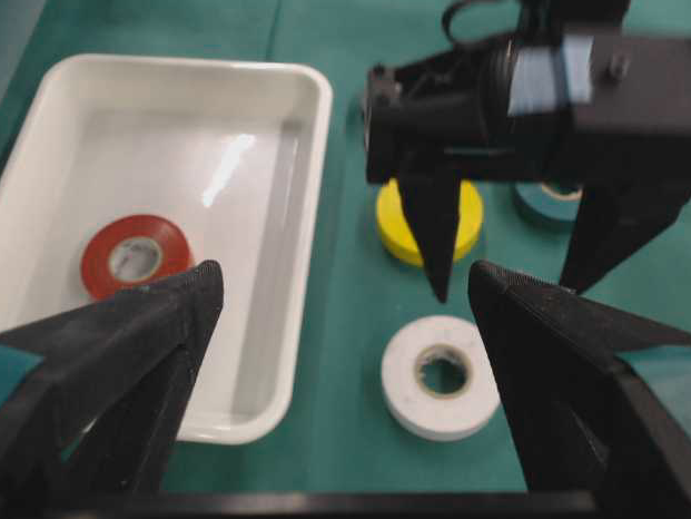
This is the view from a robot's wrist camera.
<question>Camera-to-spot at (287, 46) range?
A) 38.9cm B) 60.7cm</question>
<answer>B</answer>
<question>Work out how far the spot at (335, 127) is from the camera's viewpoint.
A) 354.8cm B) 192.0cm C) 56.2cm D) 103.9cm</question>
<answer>C</answer>
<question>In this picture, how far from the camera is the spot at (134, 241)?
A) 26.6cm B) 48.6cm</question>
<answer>B</answer>
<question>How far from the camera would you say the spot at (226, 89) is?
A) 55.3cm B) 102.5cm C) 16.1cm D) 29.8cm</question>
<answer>A</answer>
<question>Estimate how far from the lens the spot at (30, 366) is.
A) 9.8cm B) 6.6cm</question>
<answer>A</answer>
